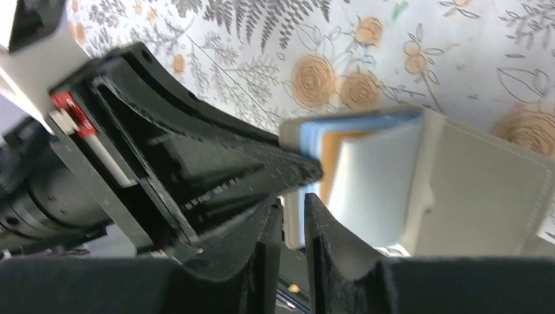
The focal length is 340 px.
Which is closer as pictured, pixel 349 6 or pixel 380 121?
pixel 380 121

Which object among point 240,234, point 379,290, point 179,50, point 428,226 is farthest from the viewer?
point 179,50

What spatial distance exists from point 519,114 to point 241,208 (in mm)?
161

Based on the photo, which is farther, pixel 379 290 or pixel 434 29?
pixel 434 29

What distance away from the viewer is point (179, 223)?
0.597ft

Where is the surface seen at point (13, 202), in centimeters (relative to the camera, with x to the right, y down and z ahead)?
(-12.8, 2.2, 17.1)

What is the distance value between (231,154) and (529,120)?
0.158m

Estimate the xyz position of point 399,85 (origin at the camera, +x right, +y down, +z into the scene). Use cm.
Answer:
(7.8, -4.6, 21.4)

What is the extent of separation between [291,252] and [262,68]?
16.7 centimetres

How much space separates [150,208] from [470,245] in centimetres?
17.0

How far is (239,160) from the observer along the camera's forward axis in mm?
184

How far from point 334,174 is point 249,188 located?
1.95 inches

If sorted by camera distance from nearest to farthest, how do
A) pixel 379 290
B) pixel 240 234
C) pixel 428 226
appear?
pixel 379 290 < pixel 240 234 < pixel 428 226

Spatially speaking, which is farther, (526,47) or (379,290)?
(526,47)

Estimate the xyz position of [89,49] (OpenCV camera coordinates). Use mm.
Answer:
(-270, -154, 501)

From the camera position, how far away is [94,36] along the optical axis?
1.582 feet

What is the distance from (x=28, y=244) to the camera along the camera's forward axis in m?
0.189

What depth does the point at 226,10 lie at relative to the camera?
0.302 meters

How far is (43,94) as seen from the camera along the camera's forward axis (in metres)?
0.142

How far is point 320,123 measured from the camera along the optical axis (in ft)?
0.599

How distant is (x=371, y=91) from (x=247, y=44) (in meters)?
0.123

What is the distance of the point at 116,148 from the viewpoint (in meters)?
0.150

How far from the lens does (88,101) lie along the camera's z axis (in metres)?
0.141
